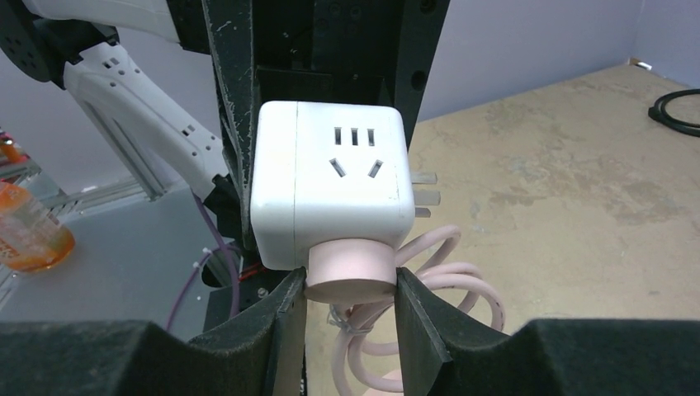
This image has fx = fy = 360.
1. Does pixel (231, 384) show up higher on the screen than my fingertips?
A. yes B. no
B
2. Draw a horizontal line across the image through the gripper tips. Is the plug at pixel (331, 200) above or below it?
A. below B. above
B
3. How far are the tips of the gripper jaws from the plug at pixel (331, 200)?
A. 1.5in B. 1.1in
A
